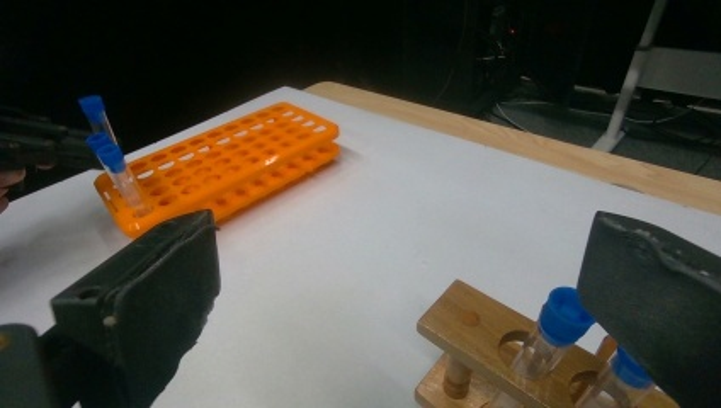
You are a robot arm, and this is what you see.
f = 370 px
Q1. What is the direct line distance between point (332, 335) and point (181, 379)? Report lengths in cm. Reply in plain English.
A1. Looks like 10.7 centimeters.

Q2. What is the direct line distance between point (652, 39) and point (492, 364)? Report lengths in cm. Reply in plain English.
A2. Looks like 165.3 centimeters.

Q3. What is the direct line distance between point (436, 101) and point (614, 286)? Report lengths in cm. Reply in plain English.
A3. Looks like 169.7 centimeters.

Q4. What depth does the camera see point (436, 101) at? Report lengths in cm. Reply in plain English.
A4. 167.6 centimeters or so.

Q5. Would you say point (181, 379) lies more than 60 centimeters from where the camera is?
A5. no

